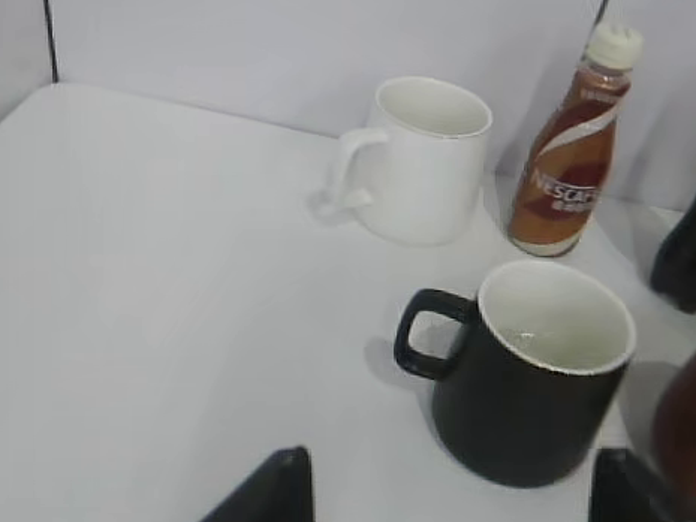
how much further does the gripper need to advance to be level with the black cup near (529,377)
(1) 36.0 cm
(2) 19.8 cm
2
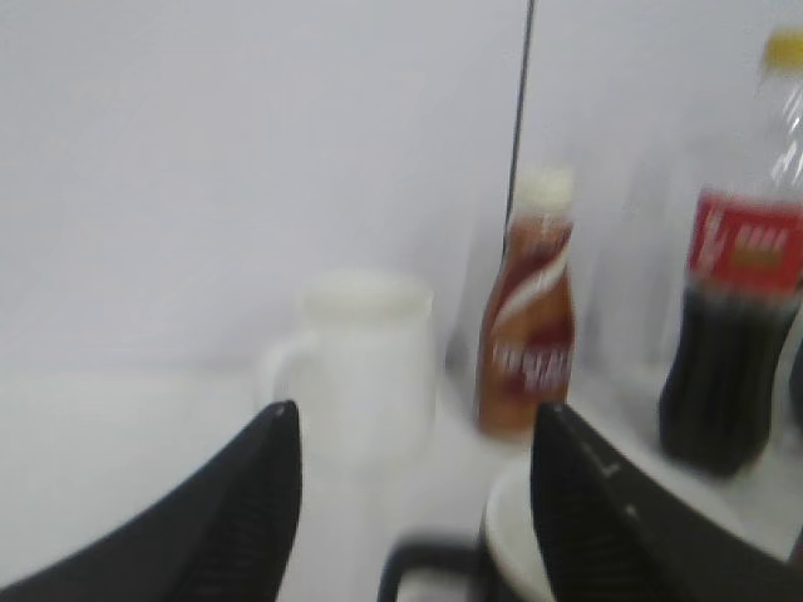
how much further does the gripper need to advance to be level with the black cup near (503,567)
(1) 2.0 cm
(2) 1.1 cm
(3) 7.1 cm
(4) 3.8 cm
4
